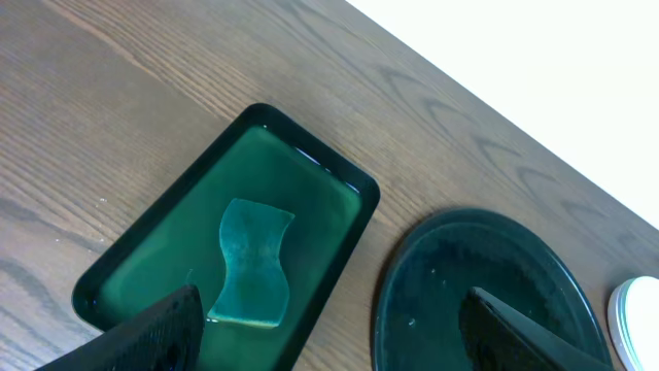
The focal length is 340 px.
Query: Lateral offset direction of the dark green rectangular tray at pixel x=266, y=165 relative to the TCP: left or right?
Result: left
Query: Moving forward 20 centimetres along where it's aimed, does the hand stay short of the dark green rectangular tray at pixel x=266, y=165?
Result: yep
